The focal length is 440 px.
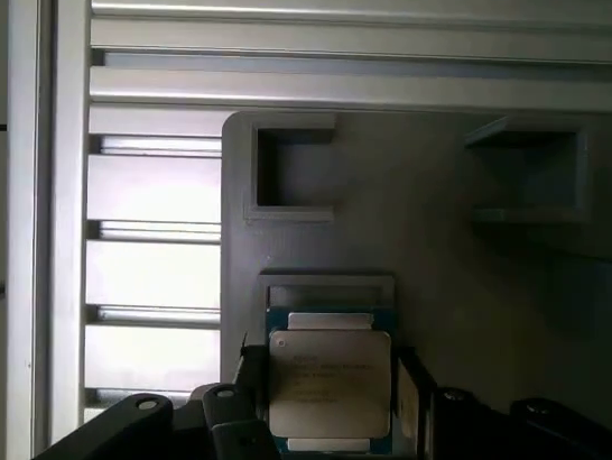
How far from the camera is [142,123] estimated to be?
200mm

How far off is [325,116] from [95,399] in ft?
0.554

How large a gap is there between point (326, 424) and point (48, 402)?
140 mm

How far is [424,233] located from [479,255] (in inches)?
1.04

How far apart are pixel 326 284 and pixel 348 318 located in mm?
31

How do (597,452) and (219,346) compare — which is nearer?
(597,452)

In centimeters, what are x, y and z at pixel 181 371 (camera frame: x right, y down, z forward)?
(-5.9, 6.6, 20.6)

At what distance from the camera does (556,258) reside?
7.52 inches

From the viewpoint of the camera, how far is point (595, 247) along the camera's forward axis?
7.91 inches

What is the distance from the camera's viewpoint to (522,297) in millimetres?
201

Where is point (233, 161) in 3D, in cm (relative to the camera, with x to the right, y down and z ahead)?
(-3.2, -3.1, 19.6)

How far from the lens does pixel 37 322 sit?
0.663ft

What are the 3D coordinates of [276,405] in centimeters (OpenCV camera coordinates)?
(-1.0, 6.1, 15.3)

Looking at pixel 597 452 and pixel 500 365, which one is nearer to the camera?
pixel 597 452

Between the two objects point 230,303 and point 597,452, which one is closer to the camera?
point 597,452

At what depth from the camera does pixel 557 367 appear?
20.3 cm

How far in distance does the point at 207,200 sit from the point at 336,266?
0.066m

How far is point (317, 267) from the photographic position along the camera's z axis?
197 mm

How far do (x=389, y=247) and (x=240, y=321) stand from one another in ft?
0.243

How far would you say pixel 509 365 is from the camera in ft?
0.663

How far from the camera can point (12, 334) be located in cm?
20.1
